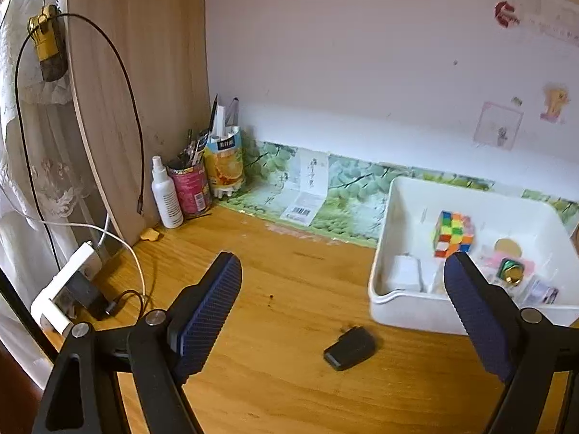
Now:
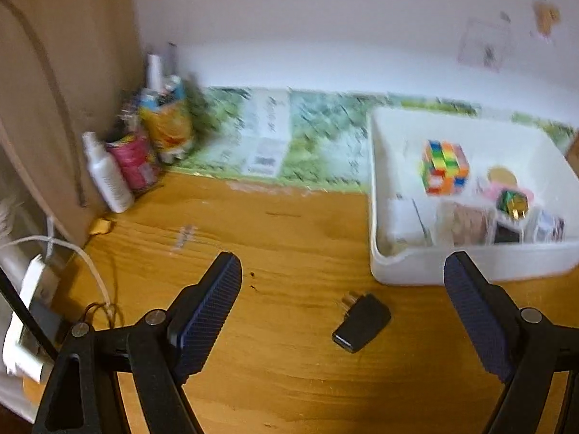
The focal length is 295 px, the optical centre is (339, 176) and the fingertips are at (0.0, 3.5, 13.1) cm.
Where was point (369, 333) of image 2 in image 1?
[356, 358]
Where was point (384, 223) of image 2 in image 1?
[387, 272]
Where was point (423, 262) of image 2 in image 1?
[414, 304]
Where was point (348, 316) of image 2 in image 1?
[340, 340]
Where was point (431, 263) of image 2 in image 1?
[420, 306]
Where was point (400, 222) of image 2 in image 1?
[401, 274]
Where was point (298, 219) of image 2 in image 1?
[319, 261]
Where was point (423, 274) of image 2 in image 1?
[413, 317]
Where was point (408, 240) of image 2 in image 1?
[405, 290]
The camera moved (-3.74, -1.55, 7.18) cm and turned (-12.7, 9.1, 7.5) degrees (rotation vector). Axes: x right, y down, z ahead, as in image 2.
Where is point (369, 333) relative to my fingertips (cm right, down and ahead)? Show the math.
In image 1: (356, 358)
Lens distortion: too large to triangulate
Depth by eye ≈ 24.8 cm
Right of the camera ≈ 2.8 cm
Down from the camera ≈ 14.8 cm
From the fingertips = (right, down, depth) - fingertips = (2.8, 14.8, 24.8) - (0.0, 3.5, 13.1) = (2.8, 11.3, 11.7) cm
Between the fingers? no
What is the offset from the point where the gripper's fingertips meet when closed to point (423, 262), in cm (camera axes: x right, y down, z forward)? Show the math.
In image 1: (414, 304)
Lens distortion: significant, but it mostly cancels in the depth
With the camera's turn undone = (414, 304) rotated by (12.7, -9.1, -7.5) degrees = (373, 223)
Shift in x = 373 - 423 = -50 px
Pixels from centre = 373 - 339 = 34 px
Depth = (focal length * move right - pixels from centre * move ahead) / shift = (295 * (-3.74) - 34 * 7.18) / (-50) = (-1103.3 - 244.12) / (-50) = -1347.42 / (-50) = 26.9 cm
Right of the camera ≈ 8.1 cm
Down from the camera ≈ 8.2 cm
From the fingertips = (right, down, depth) - fingertips = (8.1, 8.2, 26.9) - (0.0, 3.5, 13.1) = (8.1, 4.7, 13.8) cm
Between the fingers? no
